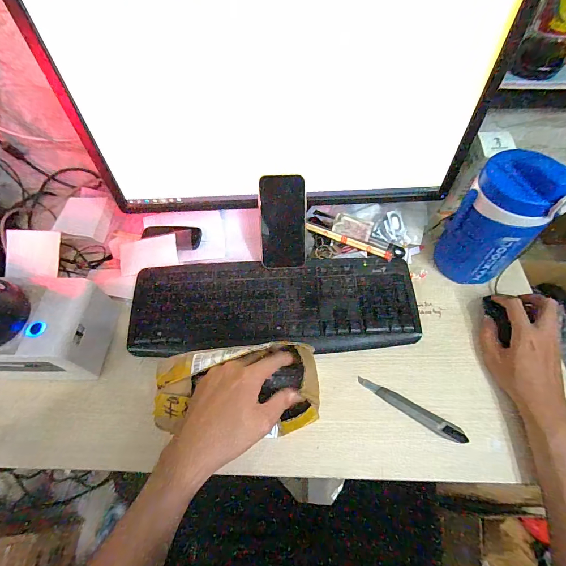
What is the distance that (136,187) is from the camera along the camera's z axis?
51.4cm

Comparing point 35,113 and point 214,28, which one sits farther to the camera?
point 35,113

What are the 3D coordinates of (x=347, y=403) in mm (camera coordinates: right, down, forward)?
(92, 172, 460)

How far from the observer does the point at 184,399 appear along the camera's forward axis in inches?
15.11

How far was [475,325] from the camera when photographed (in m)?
0.513

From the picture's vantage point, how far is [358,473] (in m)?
0.416

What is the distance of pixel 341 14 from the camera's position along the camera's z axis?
0.434 meters

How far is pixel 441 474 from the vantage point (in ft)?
1.336

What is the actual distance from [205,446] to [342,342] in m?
0.244

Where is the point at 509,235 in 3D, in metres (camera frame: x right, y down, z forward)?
(0.311, -0.065, 0.444)

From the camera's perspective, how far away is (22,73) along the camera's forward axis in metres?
0.503

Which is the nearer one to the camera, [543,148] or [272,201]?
[272,201]

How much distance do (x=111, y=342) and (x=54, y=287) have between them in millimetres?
116

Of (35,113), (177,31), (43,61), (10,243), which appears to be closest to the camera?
(43,61)

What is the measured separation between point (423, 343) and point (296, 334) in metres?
0.198

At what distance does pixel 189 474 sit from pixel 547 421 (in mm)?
426

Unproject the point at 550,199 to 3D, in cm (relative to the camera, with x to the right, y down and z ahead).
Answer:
(32.2, -10.1, 38.9)

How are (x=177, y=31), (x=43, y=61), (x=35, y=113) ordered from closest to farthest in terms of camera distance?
(x=43, y=61)
(x=177, y=31)
(x=35, y=113)

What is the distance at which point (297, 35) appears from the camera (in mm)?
464

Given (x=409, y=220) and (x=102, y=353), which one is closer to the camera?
(x=102, y=353)

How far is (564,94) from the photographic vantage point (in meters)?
0.477

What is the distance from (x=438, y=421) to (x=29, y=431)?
22.47 inches

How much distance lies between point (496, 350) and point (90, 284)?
23.56 inches
